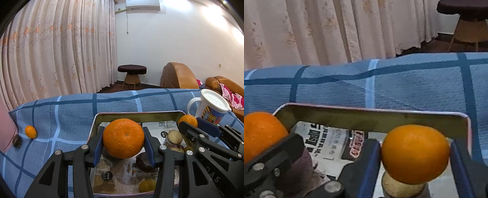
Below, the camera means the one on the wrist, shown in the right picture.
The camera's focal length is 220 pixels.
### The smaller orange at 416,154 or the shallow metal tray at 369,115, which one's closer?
the smaller orange

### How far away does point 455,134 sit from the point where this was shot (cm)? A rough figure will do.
19 centimetres

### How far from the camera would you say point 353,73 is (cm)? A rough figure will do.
26 centimetres

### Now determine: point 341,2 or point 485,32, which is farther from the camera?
point 485,32

